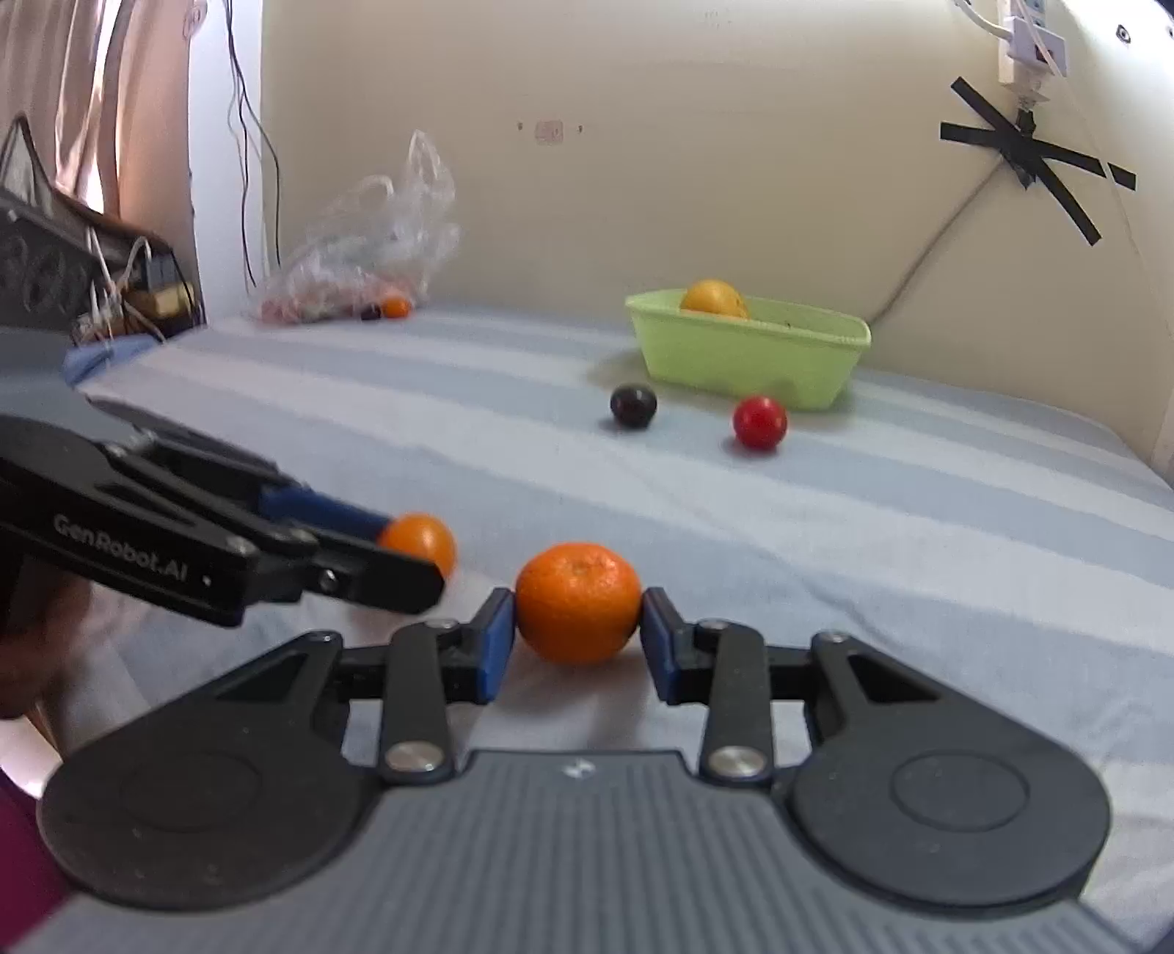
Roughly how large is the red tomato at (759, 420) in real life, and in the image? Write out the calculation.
Real size ~ 2.9 cm
Edge pixels: (759, 395), (759, 450)
Size in the image = 450 - 395 = 55 px
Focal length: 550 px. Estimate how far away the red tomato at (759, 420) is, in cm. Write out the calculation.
Depth = focal length * real size / size in the image = 550 * 2.9 / 55 = 29.0 cm
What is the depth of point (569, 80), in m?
0.49
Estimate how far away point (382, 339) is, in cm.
50.1
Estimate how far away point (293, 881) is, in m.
0.03
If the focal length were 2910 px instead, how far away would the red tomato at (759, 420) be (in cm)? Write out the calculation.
Depth = focal length * real size / size in the image = 2910 * 2.9 / 55 = 153.4 cm
